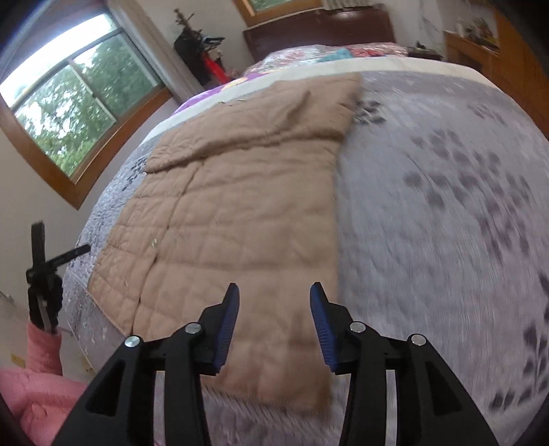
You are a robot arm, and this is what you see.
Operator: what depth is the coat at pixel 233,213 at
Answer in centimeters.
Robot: 23.5 centimeters.
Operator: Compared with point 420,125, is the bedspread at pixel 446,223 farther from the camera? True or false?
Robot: False.
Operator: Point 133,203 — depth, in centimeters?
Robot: Estimated at 37.6 centimeters.
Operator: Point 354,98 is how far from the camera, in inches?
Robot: The camera is 10.4 inches from point 354,98.
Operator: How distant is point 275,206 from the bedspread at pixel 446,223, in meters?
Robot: That's roughly 0.175 meters.
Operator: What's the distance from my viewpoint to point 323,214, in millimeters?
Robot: I'd estimate 193 millimeters.
